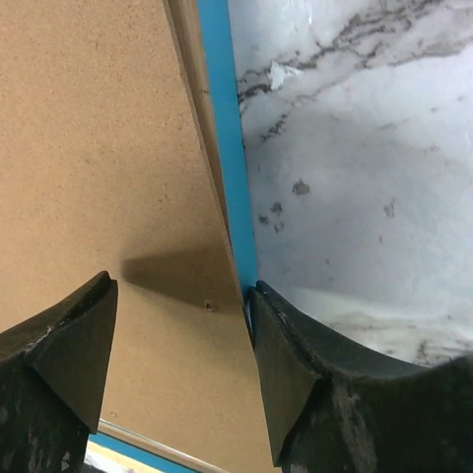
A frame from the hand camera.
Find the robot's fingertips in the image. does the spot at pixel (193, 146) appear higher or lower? In the image, the spot at pixel (193, 146) appears higher than the robot's fingertips.
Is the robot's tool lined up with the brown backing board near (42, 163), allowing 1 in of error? No.
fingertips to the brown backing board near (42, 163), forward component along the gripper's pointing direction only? Something like 4.5 cm.
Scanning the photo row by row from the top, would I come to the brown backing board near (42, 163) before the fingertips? Yes.
